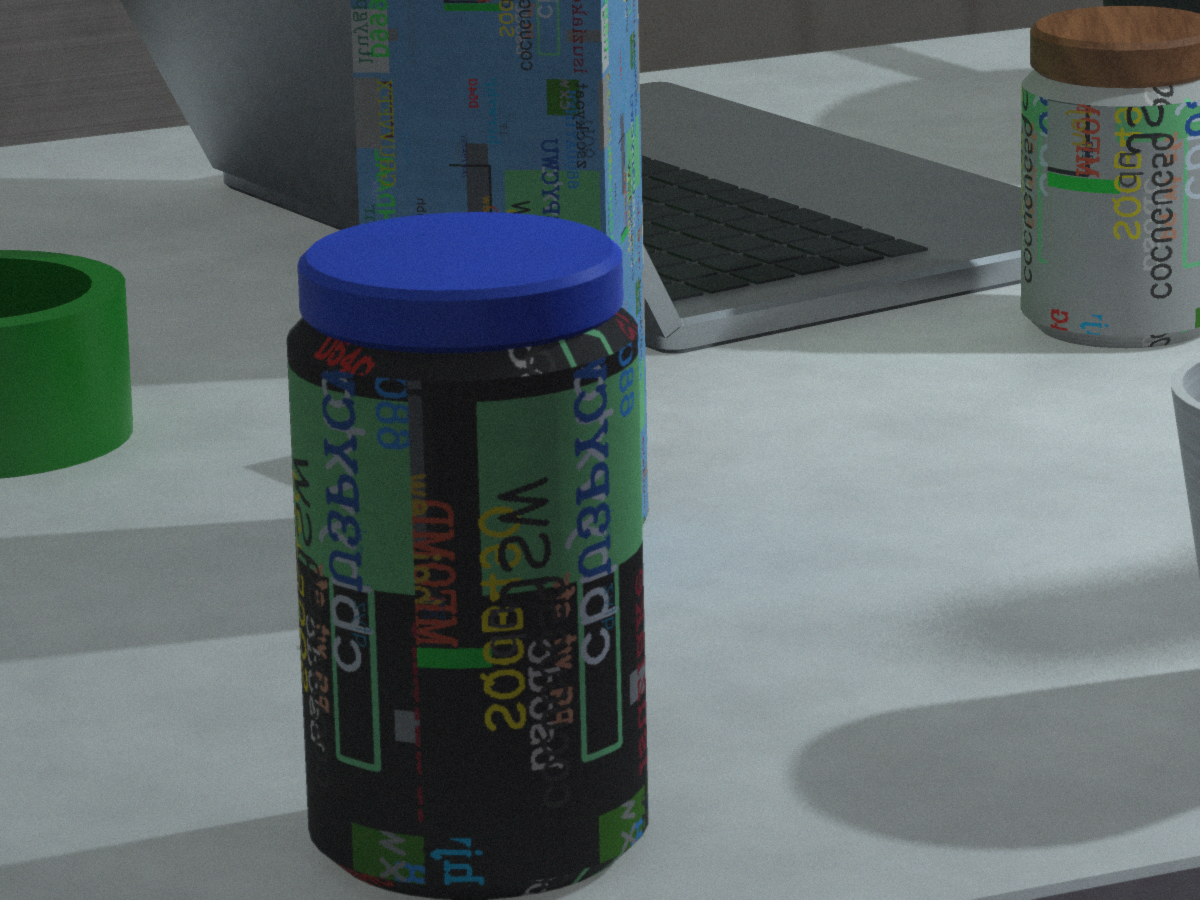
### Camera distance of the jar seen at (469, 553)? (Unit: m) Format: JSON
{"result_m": 1.09}

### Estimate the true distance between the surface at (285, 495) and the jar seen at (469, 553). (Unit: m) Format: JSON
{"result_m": 0.35}

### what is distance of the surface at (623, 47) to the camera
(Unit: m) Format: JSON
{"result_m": 1.33}

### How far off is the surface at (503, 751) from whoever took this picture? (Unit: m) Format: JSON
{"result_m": 1.10}

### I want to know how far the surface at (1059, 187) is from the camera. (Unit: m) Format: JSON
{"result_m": 1.55}

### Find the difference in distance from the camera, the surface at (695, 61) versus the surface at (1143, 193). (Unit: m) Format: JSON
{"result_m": 3.62}

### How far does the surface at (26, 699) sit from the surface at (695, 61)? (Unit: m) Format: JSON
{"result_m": 3.94}

